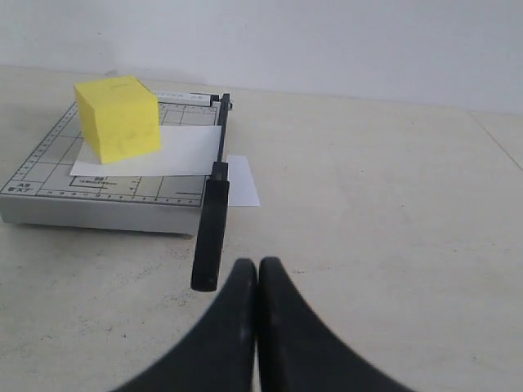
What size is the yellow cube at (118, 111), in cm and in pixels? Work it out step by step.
Physical size ≈ 8.3 cm
Edge pixels: (113, 78), (126, 158)
Size in the image = √((126 − 113)² + (158 − 78)²) = 81 px
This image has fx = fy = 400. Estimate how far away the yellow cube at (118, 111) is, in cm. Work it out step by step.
Distance from the camera = focal length × physical size ÷ size in the image = 400 × 8.3 ÷ 81 = 41.0 cm
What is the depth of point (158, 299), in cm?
32.2
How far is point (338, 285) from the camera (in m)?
0.350
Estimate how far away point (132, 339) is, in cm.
29.2
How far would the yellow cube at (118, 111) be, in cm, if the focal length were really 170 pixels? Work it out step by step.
Distance from the camera = focal length × physical size ÷ size in the image = 170 × 8.3 ÷ 81 = 17.4 cm
